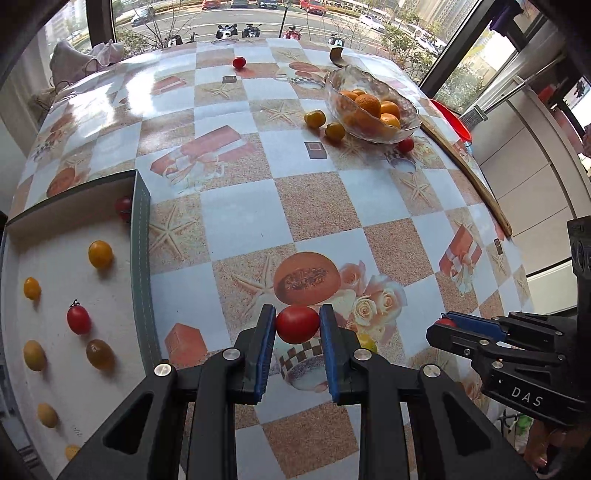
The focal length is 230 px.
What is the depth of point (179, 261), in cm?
15.8
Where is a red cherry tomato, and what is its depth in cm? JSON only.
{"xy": [297, 325], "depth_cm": 11.2}
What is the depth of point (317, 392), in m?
0.148
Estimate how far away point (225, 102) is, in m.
0.223
